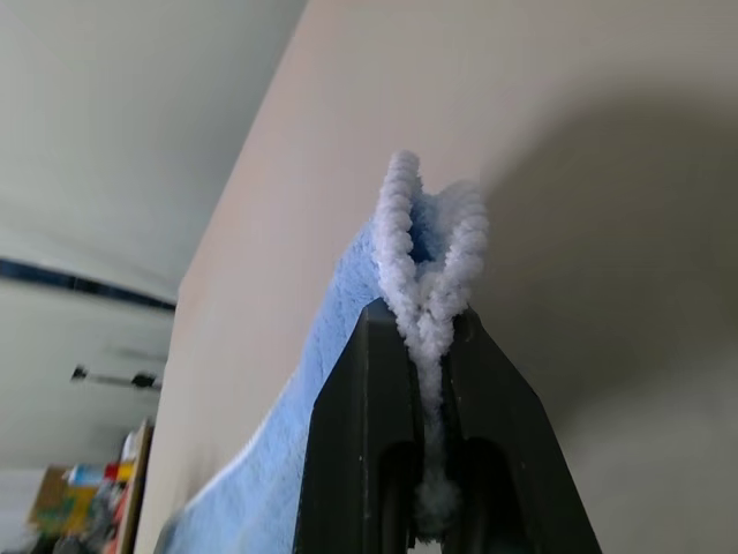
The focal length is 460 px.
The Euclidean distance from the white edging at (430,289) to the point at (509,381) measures 18 mm.
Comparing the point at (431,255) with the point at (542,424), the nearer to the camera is the point at (542,424).
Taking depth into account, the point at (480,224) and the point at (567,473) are 40 mm apart.
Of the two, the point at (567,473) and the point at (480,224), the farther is the point at (480,224).
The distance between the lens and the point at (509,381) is 64 mm.
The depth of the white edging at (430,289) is 73 mm.
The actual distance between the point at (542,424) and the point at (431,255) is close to 34 mm.
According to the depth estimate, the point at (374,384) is 63 mm from the camera.
